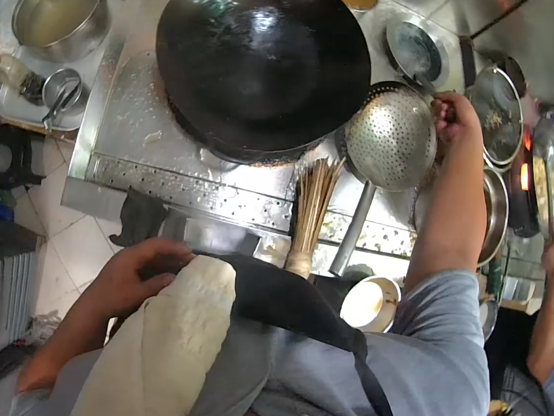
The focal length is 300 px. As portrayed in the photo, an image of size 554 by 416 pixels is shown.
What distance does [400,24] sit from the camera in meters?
0.731

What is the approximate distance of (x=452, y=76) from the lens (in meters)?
0.813

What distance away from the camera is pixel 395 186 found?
722 millimetres

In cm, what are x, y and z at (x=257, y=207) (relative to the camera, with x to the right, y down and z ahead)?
(-4.6, -0.2, 70.2)

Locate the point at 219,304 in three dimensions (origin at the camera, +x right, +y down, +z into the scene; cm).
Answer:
(-4.6, 8.3, 24.5)

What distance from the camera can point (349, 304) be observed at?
68.0cm

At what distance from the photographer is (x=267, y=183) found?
2.360 ft

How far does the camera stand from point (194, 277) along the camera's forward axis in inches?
10.25

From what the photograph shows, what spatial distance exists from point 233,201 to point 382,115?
16.57 inches

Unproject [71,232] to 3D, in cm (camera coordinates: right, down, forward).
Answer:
(-99.2, 14.7, 122.1)

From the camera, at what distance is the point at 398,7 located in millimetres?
769

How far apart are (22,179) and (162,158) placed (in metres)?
1.021

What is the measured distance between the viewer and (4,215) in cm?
95.7

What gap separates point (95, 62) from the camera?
657 millimetres
